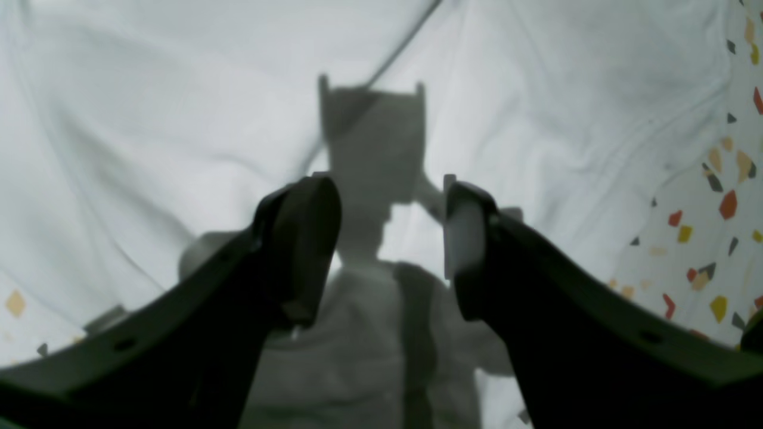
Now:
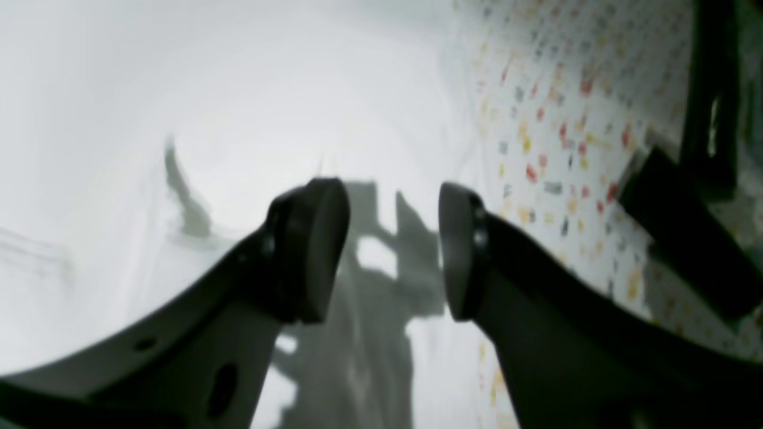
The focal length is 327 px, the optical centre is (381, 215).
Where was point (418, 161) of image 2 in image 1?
[610, 29]
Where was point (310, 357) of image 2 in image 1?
[368, 337]
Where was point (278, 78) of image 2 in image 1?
out of view
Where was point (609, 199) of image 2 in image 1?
out of view
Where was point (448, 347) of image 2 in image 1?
hidden
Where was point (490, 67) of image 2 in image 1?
out of view
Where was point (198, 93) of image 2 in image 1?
out of view
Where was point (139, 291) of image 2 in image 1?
[77, 174]
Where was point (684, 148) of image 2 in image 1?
out of view
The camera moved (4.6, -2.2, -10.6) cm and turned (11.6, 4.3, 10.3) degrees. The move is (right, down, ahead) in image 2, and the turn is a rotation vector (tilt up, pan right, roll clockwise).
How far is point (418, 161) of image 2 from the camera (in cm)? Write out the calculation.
Match in image 1: (610, 29)
Lens distortion: small
Without the rotation = (610, 29) rotated by (-11.6, -4.3, -10.3) degrees = (530, 84)
Parallax in x = 530 - 418 = 112 px
Pixels from centre = 530 - 381 = 149 px
Depth = (focal length * move right - pixels from centre * move ahead) / parallax = (327 * 4.6 - 149 * (-10.6)) / 112 = (1504.2 - (-1579.4)) / 112 = 3083.6 / 112 = 27.5 cm
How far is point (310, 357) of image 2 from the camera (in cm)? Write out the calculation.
Match in image 1: (368, 337)
Lens distortion: small
Without the rotation = (368, 337) rotated by (-11.6, -4.3, -10.3) degrees = (372, 423)
Parallax in y = 423 - 357 = 66 px
Pixels from centre = 423 - 215 = 208 px
Depth = (focal length * move down - pixels from centre * move ahead) / parallax = (327 * (-2.2) - 208 * (-10.6)) / 66 = (-719.4 - (-2204.8)) / 66 = 1485.4 / 66 = 22.5 cm
